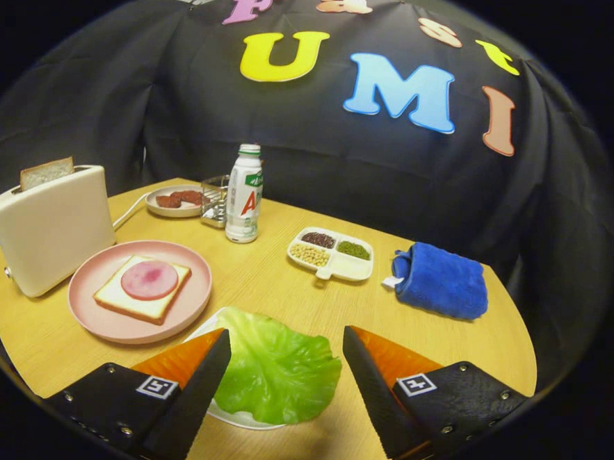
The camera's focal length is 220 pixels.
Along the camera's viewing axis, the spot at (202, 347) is 3.7 inches out.
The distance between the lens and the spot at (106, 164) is 23.4 inches.
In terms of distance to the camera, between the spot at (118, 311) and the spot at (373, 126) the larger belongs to the spot at (373, 126).
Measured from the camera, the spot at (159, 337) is 6.0 inches away.
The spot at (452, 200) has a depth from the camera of 21.8 inches.
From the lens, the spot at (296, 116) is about 22.0 inches away.
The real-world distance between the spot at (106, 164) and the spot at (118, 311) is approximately 33.8 inches.
